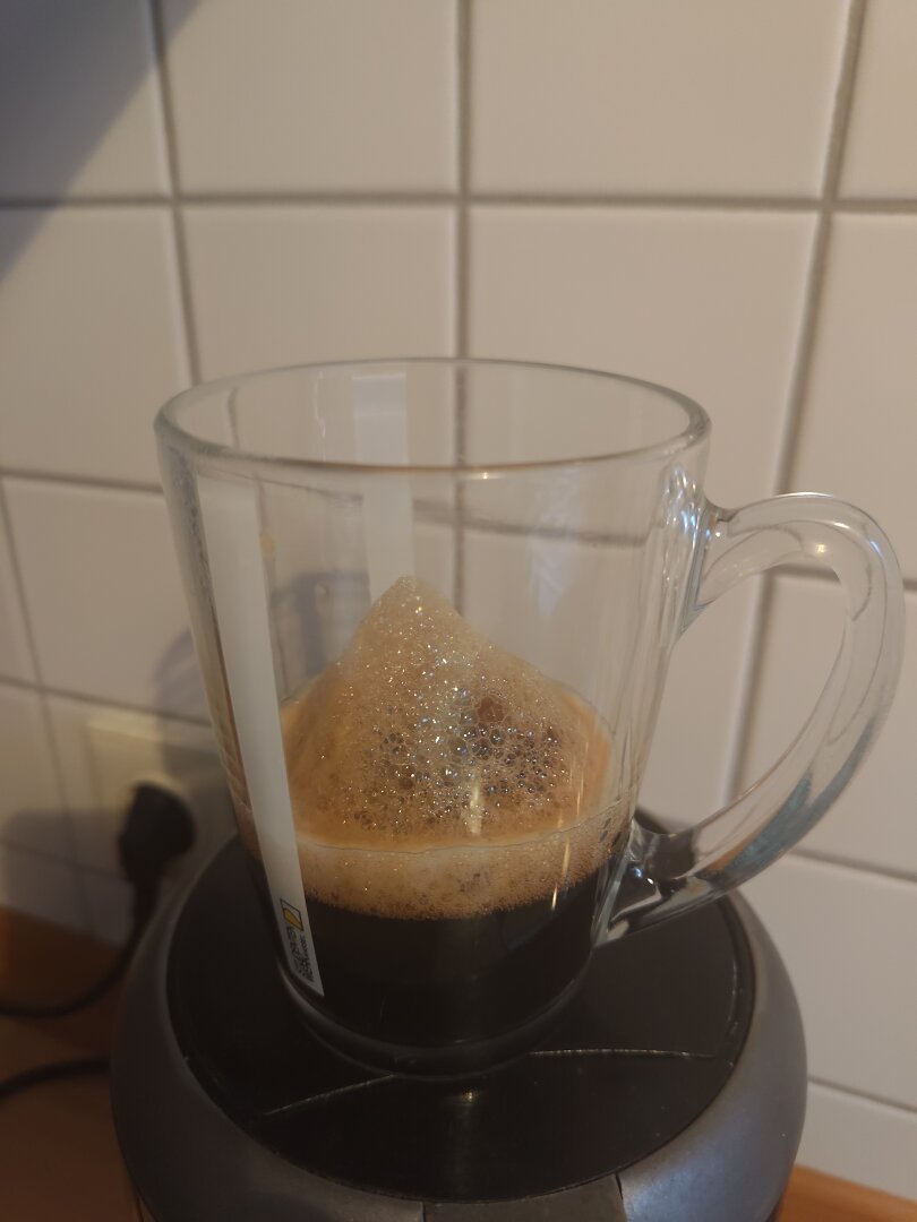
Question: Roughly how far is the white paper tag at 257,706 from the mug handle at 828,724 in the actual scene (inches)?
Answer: 3.6 in

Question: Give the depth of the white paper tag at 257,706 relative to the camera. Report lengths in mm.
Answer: 203 mm

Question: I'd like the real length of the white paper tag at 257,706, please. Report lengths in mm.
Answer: 79 mm

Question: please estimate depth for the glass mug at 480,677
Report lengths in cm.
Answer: 21.4 cm

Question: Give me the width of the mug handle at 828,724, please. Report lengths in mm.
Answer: 35 mm

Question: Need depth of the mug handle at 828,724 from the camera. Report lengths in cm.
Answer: 21.2 cm

